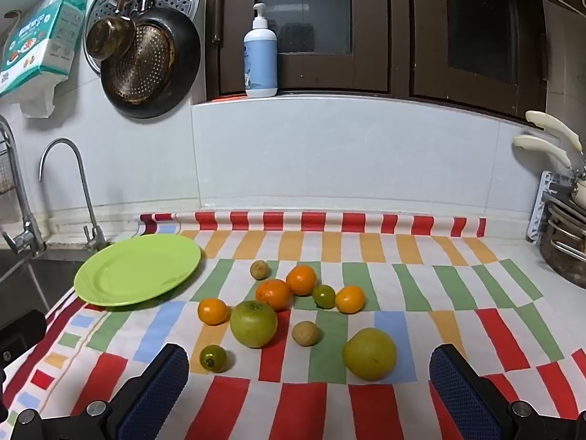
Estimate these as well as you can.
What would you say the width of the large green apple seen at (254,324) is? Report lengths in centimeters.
roughly 5.0cm
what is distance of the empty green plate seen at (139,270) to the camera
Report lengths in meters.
About 0.417m.
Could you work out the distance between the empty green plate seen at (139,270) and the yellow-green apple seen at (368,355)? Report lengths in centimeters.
It's about 37.5cm.
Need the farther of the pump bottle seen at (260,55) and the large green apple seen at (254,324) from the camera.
The more distant is the pump bottle.
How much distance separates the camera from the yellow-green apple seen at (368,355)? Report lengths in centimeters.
It's about 24.4cm away.
